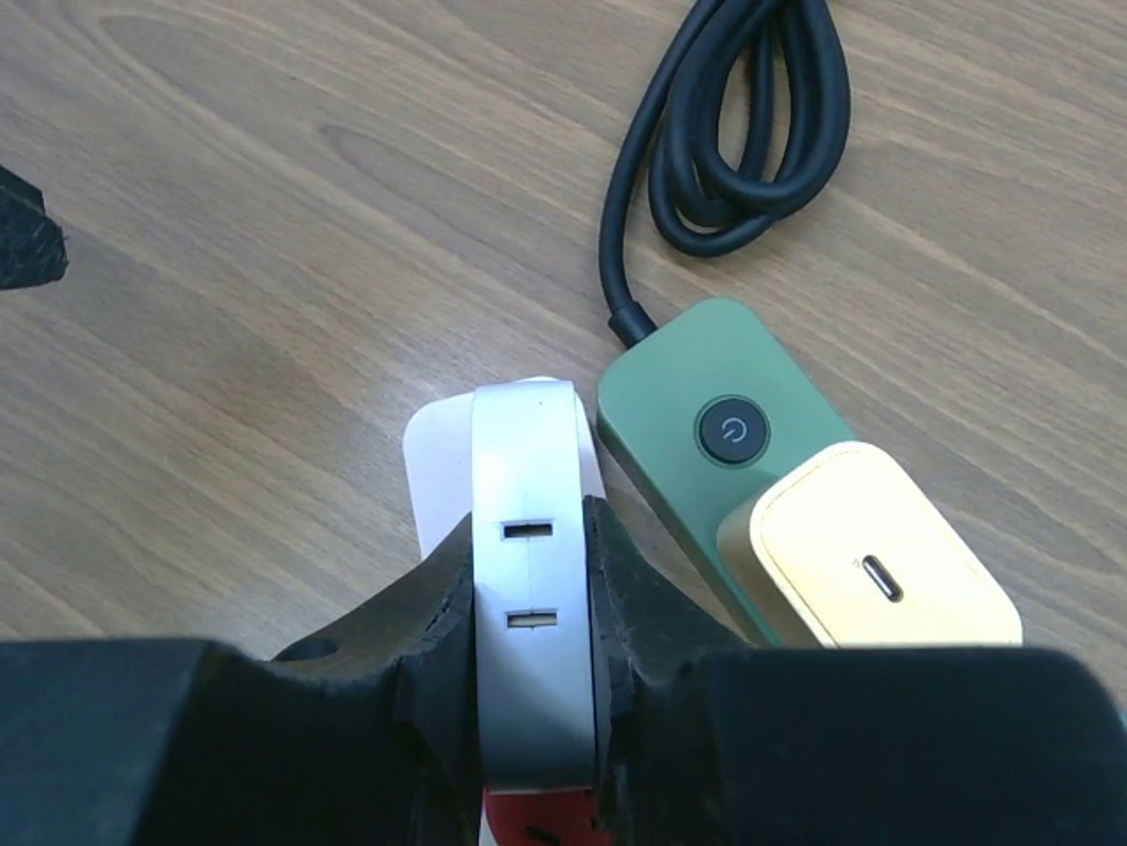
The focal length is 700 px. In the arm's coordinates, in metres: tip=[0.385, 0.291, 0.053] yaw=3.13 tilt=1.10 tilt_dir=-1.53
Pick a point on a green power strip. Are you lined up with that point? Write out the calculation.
Green power strip: at (710, 413)
Where the gripper would land if lowered straight down: (542, 517)
Error right in the picture ≈ 0.038 m
Error up in the picture ≈ 0.024 m
Picture right, in the arm's axes = (cos(yaw), sin(yaw)) = (cos(3.13), sin(3.13)) = (-1.000, 0.012)
Picture up, in the arm's axes = (-sin(yaw), cos(yaw)) = (-0.012, -1.000)
Move = error right * picture right + error up * picture up = 0.038 * (-1.000, 0.012) + 0.024 * (-0.012, -1.000) = (-0.038, -0.024) m
Target = tip + move = (0.385, 0.291) + (-0.038, -0.024) = (0.347, 0.267) m
Distance to move = sqrt((-0.038)^2 + (-0.024)^2) = 0.045 m
Lined up (within 0.02 m)? 0.045 >= 0.02, so no
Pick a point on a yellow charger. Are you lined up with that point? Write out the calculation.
Yellow charger: at (847, 556)
Where the gripper would land if lowered straight down: (542, 517)
Error right in the picture ≈ 0.053 m
Error up in the picture ≈ -0.010 m
Picture right, in the arm's axes = (cos(yaw), sin(yaw)) = (cos(3.13), sin(3.13)) = (-1.000, 0.012)
Picture up, in the arm's axes = (-sin(yaw), cos(yaw)) = (-0.012, -1.000)
Move = error right * picture right + error up * picture up = 0.053 * (-1.000, 0.012) + (-0.010) * (-0.012, -1.000) = (-0.053, 0.011) m
Target = tip + move = (0.385, 0.291) + (-0.053, 0.011) = (0.332, 0.302) m
Distance to move = sqrt((-0.053)^2 + 0.011^2) = 0.054 m
Lined up (within 0.02 m)? 0.054 >= 0.02, so no
